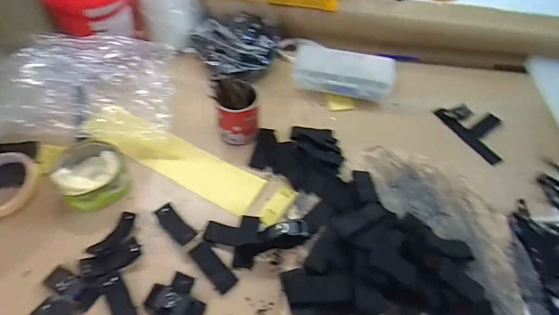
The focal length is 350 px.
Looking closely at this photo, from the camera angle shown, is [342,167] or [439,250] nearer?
[439,250]

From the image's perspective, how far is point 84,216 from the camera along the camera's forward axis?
1.466 feet

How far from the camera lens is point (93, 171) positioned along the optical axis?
0.469 metres

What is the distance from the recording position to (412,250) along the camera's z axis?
15.26 inches

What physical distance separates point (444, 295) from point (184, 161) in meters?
0.369

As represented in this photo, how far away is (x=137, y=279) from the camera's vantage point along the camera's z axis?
1.278ft

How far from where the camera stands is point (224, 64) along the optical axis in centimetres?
59.4

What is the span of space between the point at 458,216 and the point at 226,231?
29.7cm

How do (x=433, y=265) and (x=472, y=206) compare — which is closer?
(x=433, y=265)

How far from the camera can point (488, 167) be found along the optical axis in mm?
535

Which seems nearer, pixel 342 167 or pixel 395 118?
pixel 342 167

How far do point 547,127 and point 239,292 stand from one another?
1.844 feet

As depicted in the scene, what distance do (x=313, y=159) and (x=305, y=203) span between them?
64 millimetres

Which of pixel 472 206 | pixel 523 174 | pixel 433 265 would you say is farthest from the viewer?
pixel 523 174

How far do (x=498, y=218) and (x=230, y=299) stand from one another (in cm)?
35.3

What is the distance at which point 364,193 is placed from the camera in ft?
1.451

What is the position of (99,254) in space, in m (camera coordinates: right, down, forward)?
(-0.202, 0.109, 0.396)

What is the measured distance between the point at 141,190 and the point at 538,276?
1.628 ft

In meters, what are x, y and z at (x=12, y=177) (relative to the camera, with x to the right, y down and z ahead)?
(-0.368, 0.027, 0.486)

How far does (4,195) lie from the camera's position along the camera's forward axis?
1.549 feet

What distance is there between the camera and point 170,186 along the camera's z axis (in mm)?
478

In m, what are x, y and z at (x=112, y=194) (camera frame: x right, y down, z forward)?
(-0.211, 0.047, 0.446)

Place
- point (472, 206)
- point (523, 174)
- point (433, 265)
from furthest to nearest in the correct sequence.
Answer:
1. point (523, 174)
2. point (472, 206)
3. point (433, 265)
